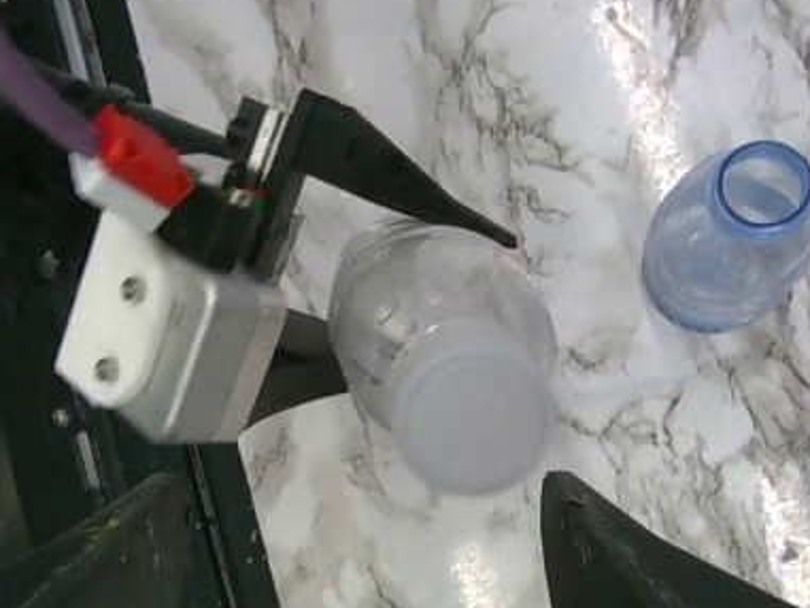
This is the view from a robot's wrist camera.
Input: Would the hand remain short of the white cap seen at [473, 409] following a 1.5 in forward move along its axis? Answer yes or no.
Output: No.
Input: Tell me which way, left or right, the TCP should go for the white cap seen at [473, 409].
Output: Right.
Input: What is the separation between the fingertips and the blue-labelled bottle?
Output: Approx. 7.5 in.
